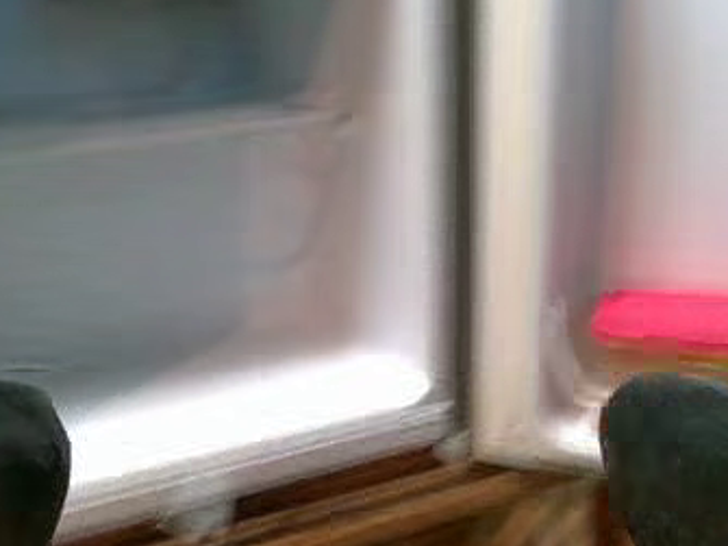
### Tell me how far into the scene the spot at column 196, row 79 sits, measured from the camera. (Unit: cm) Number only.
72.0

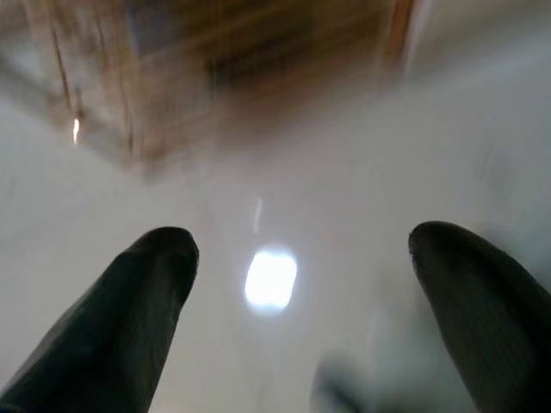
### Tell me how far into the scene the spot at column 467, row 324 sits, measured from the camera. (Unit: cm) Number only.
7.4

